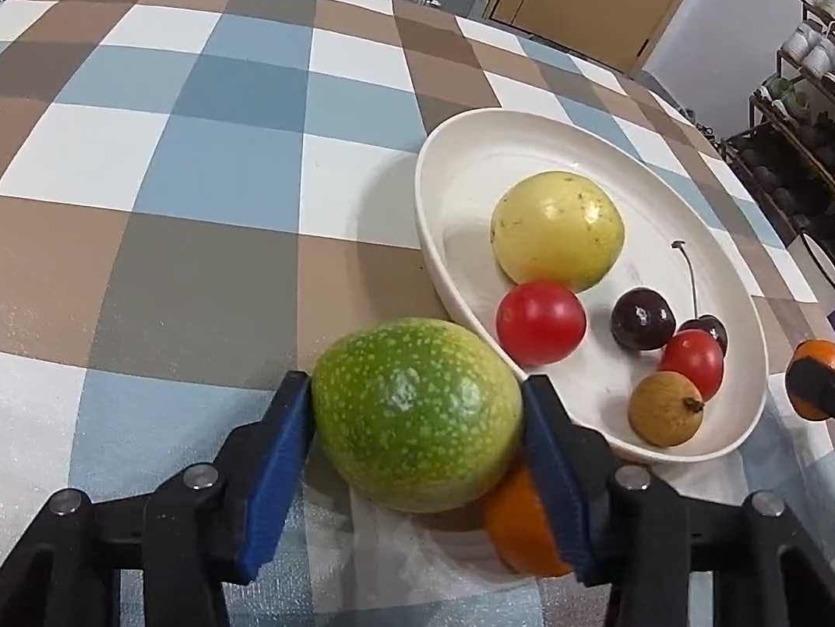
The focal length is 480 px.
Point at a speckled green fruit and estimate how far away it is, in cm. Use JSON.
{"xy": [413, 402], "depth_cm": 9.8}
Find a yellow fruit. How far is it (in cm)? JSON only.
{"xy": [556, 230], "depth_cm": 16.3}
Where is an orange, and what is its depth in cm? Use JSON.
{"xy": [517, 526], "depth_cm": 10.4}
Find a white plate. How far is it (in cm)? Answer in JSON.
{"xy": [483, 152], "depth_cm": 23.7}
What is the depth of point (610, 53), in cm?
215.5
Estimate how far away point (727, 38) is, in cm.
169.9
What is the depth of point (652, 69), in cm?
221.0
